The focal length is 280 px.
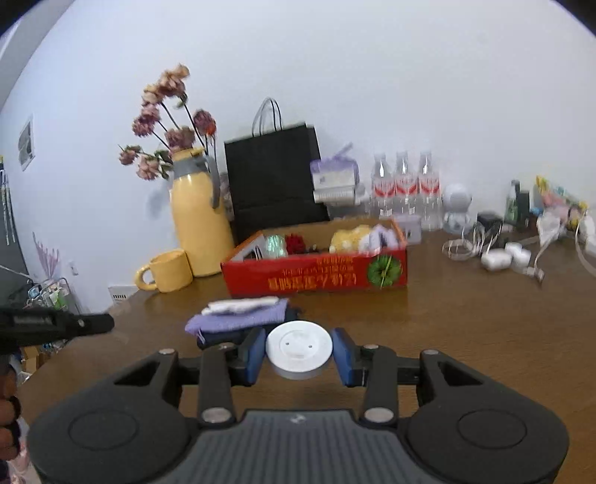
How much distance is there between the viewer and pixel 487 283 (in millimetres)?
392

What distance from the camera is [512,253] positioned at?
436 mm

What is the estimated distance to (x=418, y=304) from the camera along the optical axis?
38.5 centimetres

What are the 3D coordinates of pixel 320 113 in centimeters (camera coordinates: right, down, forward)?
(5.7, -43.4, 69.6)

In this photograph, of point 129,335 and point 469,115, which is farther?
point 469,115

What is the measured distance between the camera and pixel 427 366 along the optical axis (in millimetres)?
78

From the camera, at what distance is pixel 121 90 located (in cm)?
80.5

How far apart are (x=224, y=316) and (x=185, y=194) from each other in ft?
1.226

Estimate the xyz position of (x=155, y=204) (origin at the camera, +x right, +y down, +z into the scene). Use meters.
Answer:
(-0.567, -0.244, 0.963)

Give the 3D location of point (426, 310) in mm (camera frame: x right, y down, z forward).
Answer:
(181, 62, 366)

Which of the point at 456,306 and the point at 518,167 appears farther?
the point at 518,167

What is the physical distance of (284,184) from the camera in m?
0.697

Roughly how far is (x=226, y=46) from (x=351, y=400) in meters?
0.987

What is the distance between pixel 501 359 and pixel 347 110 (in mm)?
699

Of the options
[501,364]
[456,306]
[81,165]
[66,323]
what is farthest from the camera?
[81,165]

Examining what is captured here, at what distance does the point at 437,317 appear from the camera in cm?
34.3

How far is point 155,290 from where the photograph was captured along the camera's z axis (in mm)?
628

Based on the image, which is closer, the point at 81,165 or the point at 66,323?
the point at 66,323

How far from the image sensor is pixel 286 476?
37 mm

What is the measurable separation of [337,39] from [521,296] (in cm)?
78.1

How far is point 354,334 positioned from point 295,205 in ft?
1.453

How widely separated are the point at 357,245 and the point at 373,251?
0.163m

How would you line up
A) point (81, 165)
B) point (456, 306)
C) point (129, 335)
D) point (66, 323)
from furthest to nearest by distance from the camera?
point (81, 165) → point (129, 335) → point (456, 306) → point (66, 323)
